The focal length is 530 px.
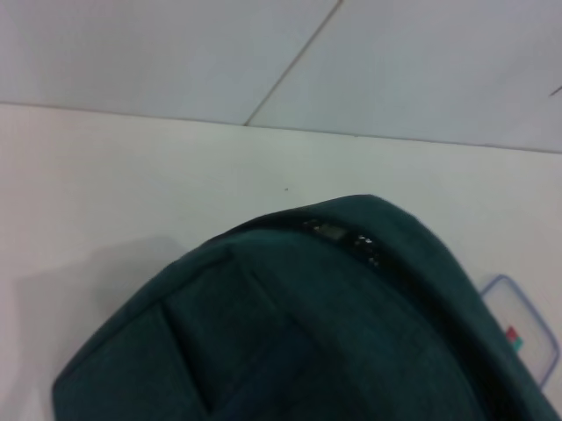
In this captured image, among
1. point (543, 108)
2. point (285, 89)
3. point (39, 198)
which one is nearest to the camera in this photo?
point (39, 198)

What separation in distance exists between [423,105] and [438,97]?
0.02 meters

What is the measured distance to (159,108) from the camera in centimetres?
42.2

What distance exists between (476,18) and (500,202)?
11.19 inches

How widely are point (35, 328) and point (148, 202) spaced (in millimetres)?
119

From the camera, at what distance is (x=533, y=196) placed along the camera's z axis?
0.72 m

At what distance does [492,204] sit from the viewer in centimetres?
64.6

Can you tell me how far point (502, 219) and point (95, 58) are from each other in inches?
19.45

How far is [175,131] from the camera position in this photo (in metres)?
0.43

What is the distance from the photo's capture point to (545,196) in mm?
737

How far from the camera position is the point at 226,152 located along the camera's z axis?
1.478ft

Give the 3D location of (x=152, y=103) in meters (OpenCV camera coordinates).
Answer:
(-0.095, -0.085, 0.416)

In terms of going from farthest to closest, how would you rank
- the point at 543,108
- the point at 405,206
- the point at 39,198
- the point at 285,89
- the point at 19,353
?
the point at 543,108 → the point at 405,206 → the point at 285,89 → the point at 39,198 → the point at 19,353

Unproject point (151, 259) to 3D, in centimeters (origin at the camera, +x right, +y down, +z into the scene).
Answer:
(-8.3, 3.1, 35.8)

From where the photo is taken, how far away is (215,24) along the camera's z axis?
36.4 cm

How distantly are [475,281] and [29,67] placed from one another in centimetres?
44.3

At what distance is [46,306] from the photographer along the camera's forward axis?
30.8 centimetres

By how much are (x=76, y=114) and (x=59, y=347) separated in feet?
0.58

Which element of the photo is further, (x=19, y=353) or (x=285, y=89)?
(x=285, y=89)

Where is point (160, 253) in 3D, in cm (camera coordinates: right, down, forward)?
(-7.8, 2.7, 36.5)

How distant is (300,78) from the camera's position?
1.465 ft

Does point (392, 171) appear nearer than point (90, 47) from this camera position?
No

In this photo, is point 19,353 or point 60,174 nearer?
point 19,353
